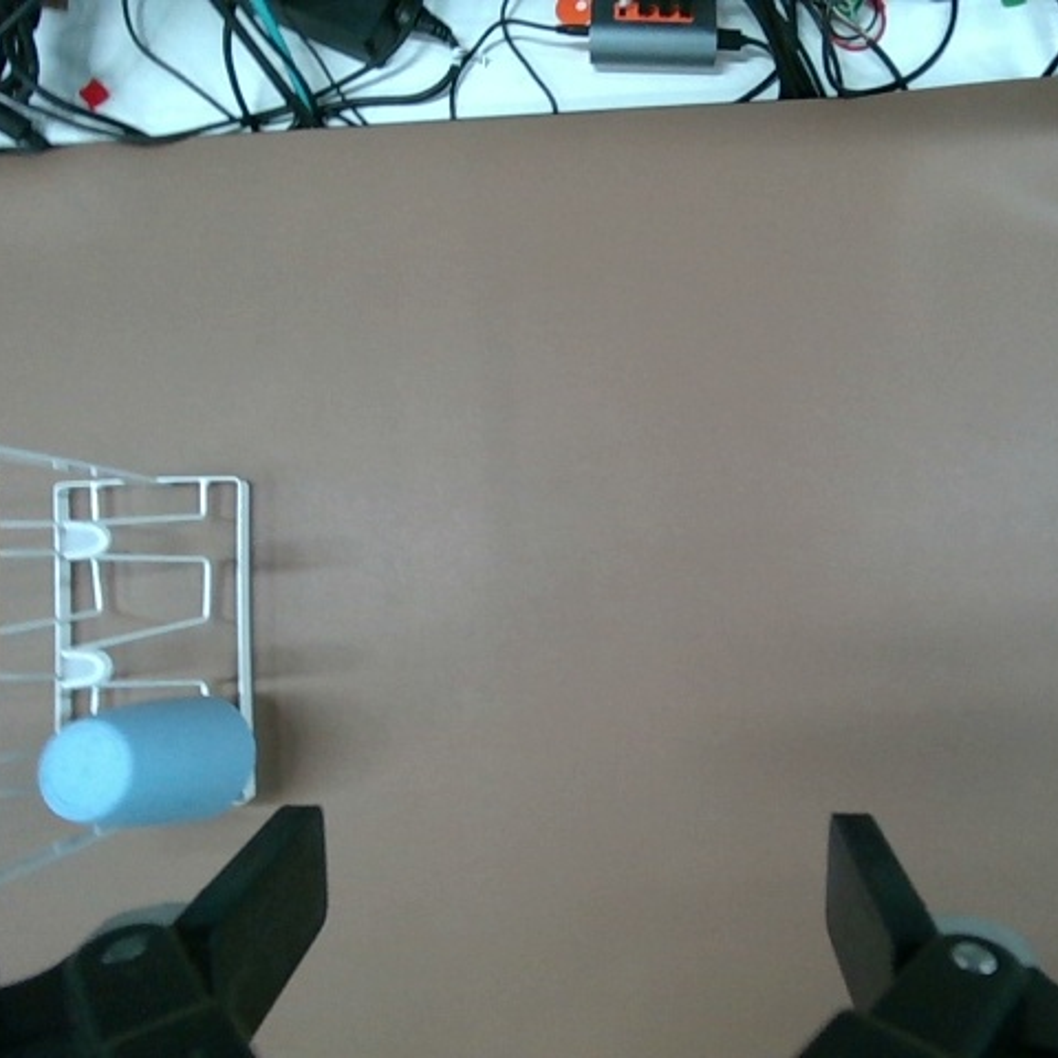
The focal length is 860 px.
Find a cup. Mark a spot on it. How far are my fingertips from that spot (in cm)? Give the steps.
Where the fingertips would meet: pixel (579, 861), depth ≈ 16.4 cm
Cup: pixel (148, 763), depth ≈ 45.0 cm
Ahead = object depth − fingertip depth = 45.0 − 16.4 = 28.6 cm
Right of the fingertips ≈ -24.6 cm
Down from the fingertips ≈ 5.7 cm
Straight-line distance = √(ahead² + right² + down²) = √(28.6² + (-24.6)² + 5.7²) = 38.2 cm
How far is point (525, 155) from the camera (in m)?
0.627
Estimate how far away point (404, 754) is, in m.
0.597
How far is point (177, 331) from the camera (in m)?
0.615
